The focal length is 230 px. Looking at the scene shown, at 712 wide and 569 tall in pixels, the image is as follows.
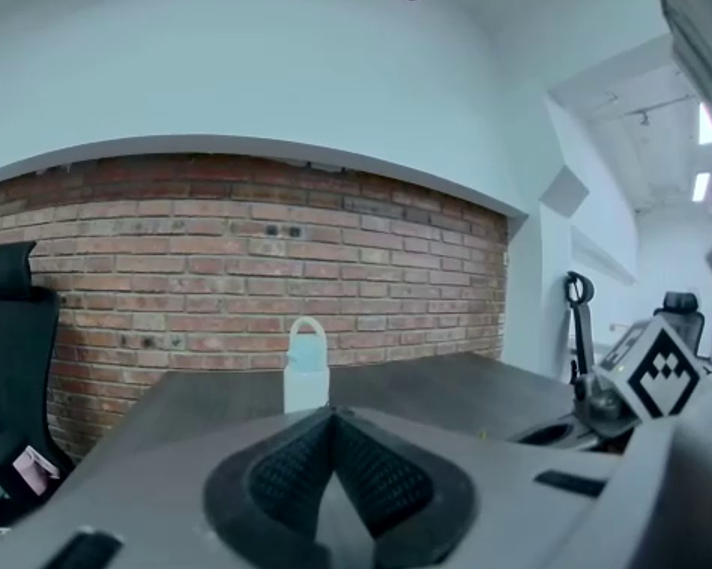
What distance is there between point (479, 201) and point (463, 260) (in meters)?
0.267

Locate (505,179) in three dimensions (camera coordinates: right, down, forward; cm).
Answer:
(68.1, -47.9, 89.8)

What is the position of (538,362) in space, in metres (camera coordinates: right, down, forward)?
(0.867, 0.354, 0.889)

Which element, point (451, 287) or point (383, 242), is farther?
point (451, 287)

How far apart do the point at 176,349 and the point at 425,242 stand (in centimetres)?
95.4

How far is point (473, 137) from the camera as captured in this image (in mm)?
822

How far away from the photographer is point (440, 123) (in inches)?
29.61

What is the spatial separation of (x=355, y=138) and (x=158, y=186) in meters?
0.626

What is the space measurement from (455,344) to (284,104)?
1.093 metres

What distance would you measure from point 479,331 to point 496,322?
0.449ft

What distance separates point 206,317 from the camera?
0.589 metres

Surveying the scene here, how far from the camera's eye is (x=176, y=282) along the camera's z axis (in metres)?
0.556

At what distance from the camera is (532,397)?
1.700 feet

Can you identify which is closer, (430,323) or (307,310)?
(307,310)

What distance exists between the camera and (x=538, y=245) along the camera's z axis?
93.1 centimetres

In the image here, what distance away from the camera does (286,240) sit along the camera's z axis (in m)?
0.683

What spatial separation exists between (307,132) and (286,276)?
431mm

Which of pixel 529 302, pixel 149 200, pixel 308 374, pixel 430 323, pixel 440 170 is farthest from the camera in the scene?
pixel 529 302

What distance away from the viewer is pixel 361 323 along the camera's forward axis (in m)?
0.777

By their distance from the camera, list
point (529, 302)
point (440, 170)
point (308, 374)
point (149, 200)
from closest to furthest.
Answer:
point (308, 374) < point (149, 200) < point (440, 170) < point (529, 302)

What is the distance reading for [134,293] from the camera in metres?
0.503

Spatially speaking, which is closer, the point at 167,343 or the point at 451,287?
the point at 167,343

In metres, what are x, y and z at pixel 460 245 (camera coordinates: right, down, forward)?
(0.459, -0.173, 0.957)
